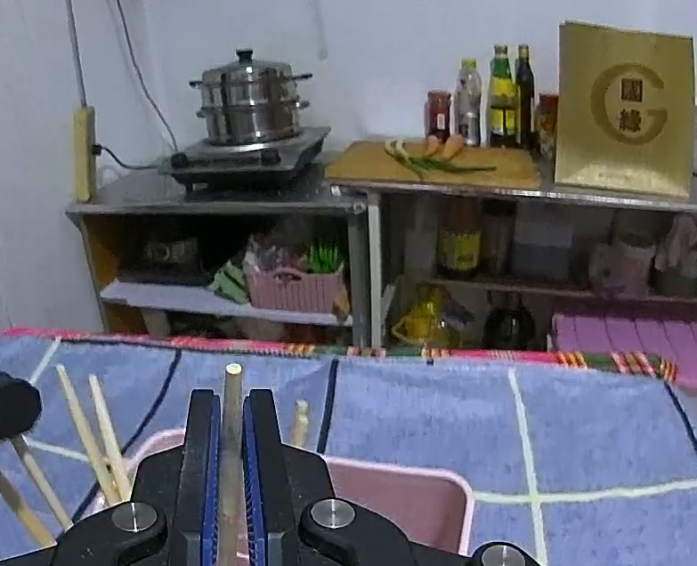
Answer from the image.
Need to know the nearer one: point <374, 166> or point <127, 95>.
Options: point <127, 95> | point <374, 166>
point <374, 166>

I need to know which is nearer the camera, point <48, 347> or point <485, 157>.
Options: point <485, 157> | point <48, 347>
point <48, 347>

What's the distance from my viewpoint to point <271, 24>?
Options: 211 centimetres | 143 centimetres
143 centimetres

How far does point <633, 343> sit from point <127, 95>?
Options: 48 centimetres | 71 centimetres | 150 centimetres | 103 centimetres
150 centimetres

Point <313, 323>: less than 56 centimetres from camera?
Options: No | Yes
No

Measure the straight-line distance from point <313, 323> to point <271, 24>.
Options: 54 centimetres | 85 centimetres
85 centimetres

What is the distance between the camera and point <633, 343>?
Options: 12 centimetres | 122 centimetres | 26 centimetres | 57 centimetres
122 centimetres

